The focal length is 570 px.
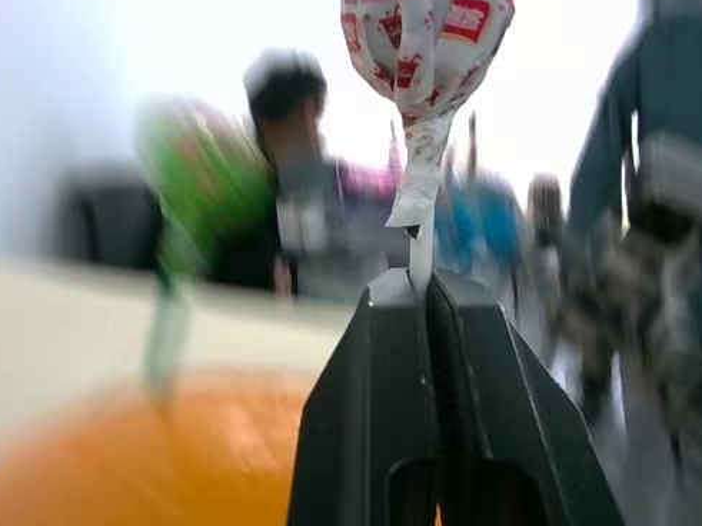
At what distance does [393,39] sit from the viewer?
105mm

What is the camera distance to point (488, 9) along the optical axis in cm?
10.3

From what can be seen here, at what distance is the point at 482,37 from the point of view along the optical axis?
104 millimetres

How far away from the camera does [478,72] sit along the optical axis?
10.6 cm

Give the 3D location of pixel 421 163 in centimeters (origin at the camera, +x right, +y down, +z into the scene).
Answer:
(1.4, -1.9, 10.8)

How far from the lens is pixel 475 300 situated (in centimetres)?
7.7

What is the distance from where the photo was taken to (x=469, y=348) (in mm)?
68

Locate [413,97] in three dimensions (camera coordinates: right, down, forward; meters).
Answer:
(0.012, -0.032, 0.107)

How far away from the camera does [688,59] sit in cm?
85.4

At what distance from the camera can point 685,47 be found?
85.8 centimetres
